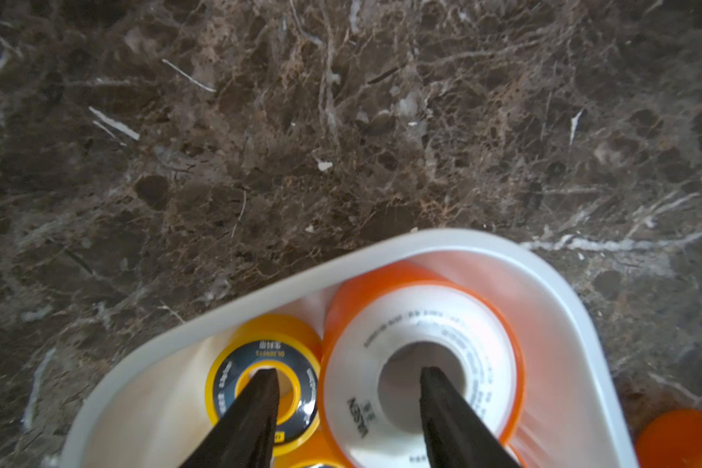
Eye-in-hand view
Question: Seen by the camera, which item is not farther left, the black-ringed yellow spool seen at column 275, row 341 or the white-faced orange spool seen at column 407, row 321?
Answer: the white-faced orange spool

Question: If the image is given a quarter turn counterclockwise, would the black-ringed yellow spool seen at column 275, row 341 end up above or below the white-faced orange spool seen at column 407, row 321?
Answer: below

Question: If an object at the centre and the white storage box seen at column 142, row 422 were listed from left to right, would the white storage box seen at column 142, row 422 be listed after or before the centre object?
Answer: before

